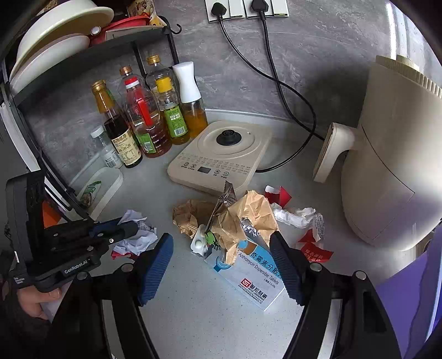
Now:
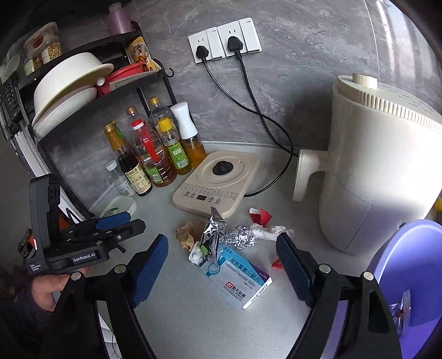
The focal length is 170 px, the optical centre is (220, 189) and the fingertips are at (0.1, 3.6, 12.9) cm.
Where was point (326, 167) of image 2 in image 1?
[360, 146]
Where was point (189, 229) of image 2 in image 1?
[190, 209]
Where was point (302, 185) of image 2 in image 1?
[329, 163]
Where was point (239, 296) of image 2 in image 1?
[260, 297]
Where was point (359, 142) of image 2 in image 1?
[412, 123]
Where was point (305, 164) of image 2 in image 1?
[338, 139]
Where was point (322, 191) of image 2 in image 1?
[349, 174]
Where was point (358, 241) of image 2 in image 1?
[391, 233]
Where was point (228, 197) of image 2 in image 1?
[237, 171]
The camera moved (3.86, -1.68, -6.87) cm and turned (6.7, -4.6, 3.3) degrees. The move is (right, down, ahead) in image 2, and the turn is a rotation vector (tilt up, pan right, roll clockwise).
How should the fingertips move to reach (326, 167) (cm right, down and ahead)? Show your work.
Same point in image 1: (360, 146)
Lens distortion: too large to triangulate
Depth ≈ 23.1 cm
Right of the camera ≈ 16.8 cm
Down from the camera ≈ -3.5 cm
From the fingertips = (right, down, depth) - fingertips = (16.8, -3.5, 23.1) - (0.1, 3.6, 12.9) = (16.7, -7.1, 10.2) cm
Would the fingertips close on that exact spot? no
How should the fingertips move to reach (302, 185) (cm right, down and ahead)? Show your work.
Same point in image 1: (329, 163)
Lens distortion: too large to triangulate
Depth ≈ 28.4 cm
Right of the camera ≈ 14.8 cm
Down from the camera ≈ -0.7 cm
From the fingertips = (right, down, depth) - fingertips = (14.8, -0.7, 28.4) - (0.1, 3.6, 12.9) = (14.7, -4.3, 15.5) cm
Would the fingertips close on that exact spot? no
